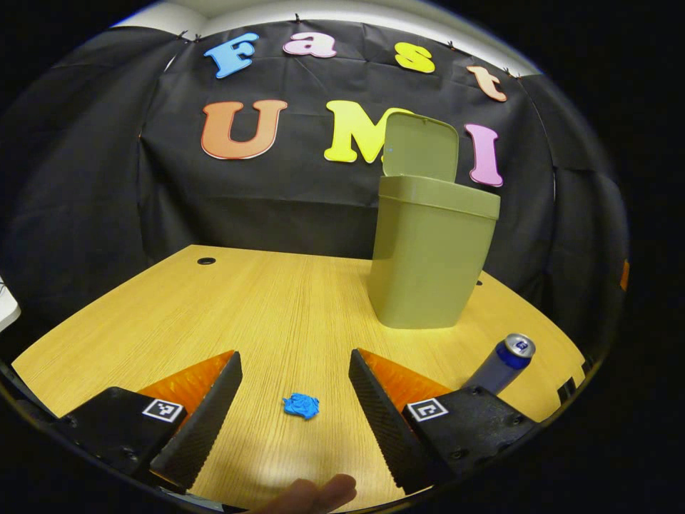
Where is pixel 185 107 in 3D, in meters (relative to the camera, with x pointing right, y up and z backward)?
(-0.514, 0.630, -0.498)

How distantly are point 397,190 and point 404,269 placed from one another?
0.439 ft

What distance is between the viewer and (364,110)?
654 mm

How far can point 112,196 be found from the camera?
0.433 metres

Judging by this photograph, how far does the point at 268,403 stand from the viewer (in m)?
0.191

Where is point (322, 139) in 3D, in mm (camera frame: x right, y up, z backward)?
(-46, 435, -655)

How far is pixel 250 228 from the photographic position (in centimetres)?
67.7

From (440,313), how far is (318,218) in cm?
49.2

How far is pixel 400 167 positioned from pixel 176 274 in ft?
1.893

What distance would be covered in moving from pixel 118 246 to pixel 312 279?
687 millimetres

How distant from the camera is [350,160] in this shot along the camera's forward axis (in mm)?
691

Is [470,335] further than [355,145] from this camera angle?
No

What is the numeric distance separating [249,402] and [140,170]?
868 mm

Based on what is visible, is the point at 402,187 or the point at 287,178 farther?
the point at 287,178

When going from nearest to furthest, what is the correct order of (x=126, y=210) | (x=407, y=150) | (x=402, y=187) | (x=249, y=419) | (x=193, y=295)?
(x=249, y=419)
(x=402, y=187)
(x=193, y=295)
(x=407, y=150)
(x=126, y=210)

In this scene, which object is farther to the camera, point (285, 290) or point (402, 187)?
point (285, 290)

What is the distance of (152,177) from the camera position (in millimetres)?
541

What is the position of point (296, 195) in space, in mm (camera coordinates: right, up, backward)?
(-138, 218, -680)

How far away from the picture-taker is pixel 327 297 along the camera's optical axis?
45.6cm

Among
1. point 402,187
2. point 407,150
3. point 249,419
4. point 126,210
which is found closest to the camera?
point 249,419

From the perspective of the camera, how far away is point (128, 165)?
0.463m

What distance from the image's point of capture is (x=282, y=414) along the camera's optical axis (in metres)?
0.180

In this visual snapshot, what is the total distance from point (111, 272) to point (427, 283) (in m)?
0.916
